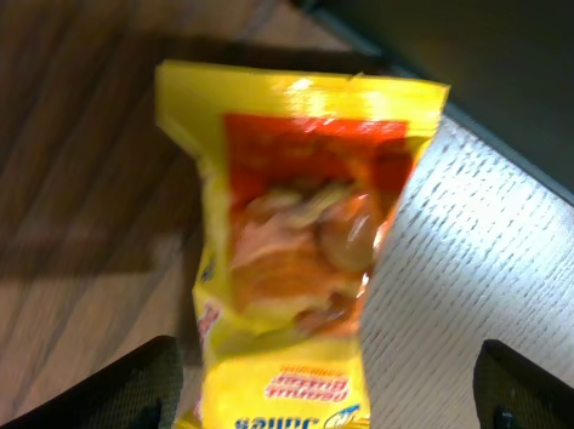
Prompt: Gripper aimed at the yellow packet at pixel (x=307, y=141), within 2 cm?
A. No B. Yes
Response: A. No

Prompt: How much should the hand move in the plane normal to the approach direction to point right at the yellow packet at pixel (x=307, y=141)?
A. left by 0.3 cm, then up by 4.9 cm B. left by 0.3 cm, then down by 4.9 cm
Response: A. left by 0.3 cm, then up by 4.9 cm

